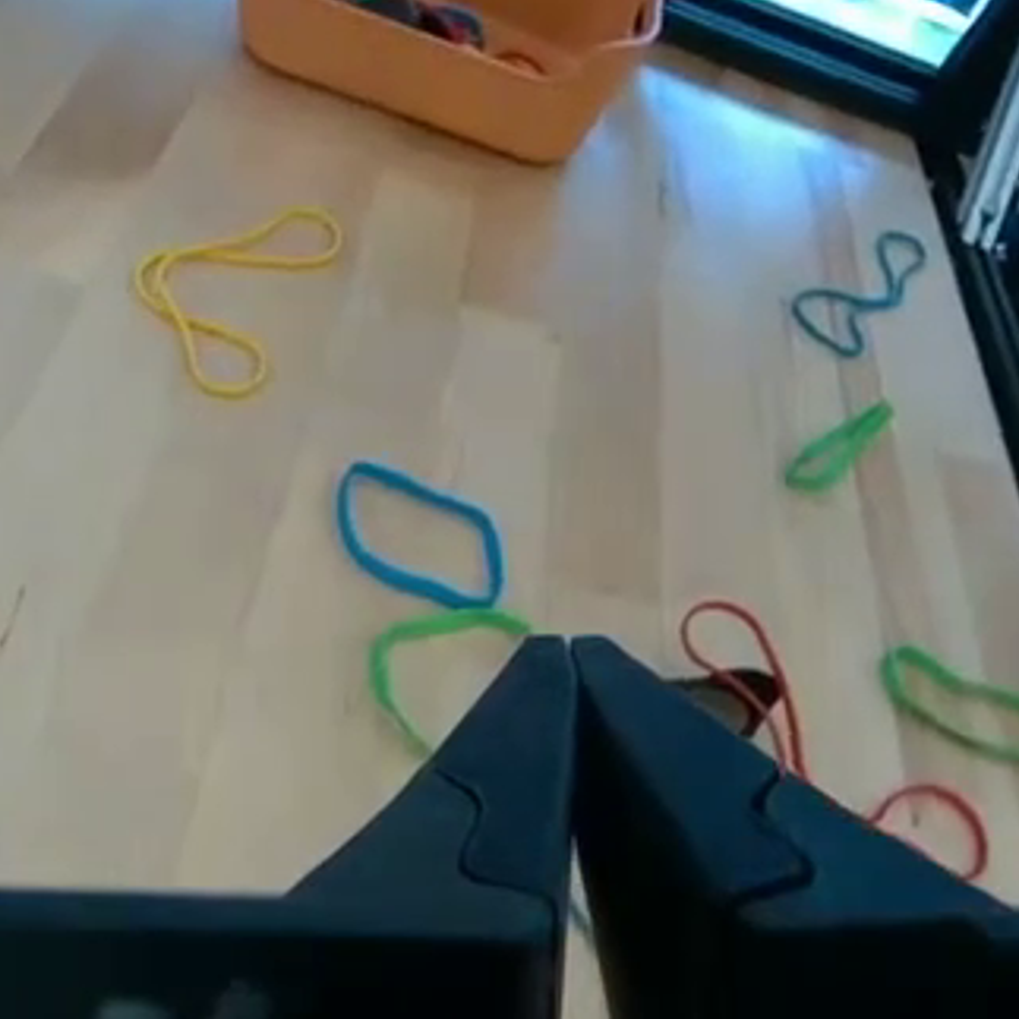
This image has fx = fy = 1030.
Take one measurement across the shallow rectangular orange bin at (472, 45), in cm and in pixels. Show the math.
True size ≈ 18.8 cm
Opposite edges: (247, 45), (648, 45)
Apparent size = 648 − 247 = 401 px
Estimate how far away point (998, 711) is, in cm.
39.1
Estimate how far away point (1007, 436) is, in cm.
50.9
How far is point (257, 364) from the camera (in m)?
0.384
